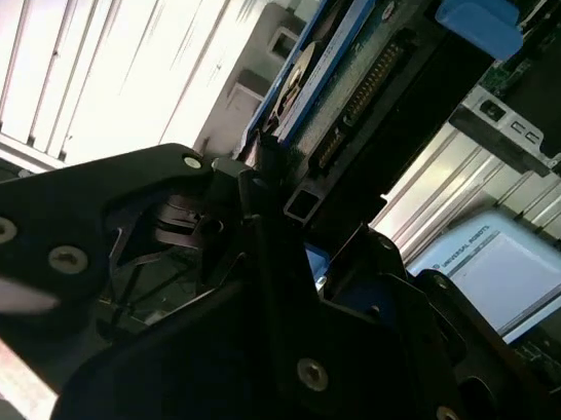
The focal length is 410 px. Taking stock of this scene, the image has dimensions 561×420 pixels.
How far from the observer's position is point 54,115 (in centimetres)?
48.3

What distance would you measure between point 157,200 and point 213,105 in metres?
0.398

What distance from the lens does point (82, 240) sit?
7.2cm

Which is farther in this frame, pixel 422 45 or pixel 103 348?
pixel 422 45

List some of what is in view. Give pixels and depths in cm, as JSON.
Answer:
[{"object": "disk", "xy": [379, 69], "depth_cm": 10.3}]

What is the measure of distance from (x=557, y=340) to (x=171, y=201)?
7.705ft

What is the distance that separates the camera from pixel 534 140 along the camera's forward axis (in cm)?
30.4

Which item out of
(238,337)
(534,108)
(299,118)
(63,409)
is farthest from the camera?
(534,108)

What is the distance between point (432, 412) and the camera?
7.0cm

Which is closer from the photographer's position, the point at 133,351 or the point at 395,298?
the point at 133,351

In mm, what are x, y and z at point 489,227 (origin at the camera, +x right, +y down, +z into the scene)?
(266, 22, 521)

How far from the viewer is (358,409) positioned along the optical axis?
0.069 m

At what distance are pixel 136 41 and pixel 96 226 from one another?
0.423 m

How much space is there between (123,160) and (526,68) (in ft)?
1.522

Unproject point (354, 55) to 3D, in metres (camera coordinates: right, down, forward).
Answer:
(0.022, -0.046, 0.121)

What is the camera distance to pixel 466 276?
0.569 m

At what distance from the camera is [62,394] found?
0.054 meters

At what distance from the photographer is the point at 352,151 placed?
109 millimetres
